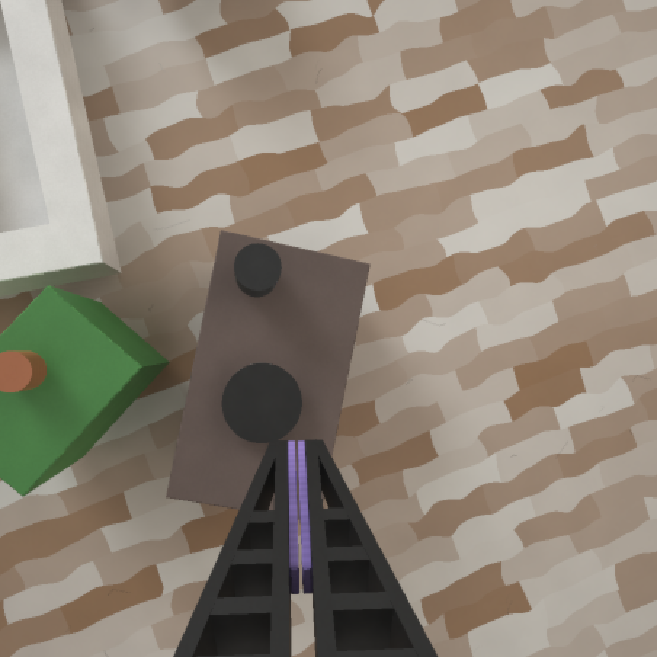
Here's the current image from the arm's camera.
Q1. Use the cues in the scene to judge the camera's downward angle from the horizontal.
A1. Roughly 80°.

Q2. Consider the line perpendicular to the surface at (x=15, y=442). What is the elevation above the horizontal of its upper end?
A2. Roughly 90°.

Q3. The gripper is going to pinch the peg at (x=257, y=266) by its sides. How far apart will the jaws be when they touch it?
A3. Roughly 1.6 cm.

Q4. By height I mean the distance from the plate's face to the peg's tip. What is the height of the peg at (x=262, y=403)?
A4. Roughly 0.7 cm.

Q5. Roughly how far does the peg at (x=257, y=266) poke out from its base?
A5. Roughly 2.1 cm.

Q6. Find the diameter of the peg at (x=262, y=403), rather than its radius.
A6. Roughly 3.0 cm.

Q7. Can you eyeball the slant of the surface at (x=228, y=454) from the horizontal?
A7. Roughly 0°.

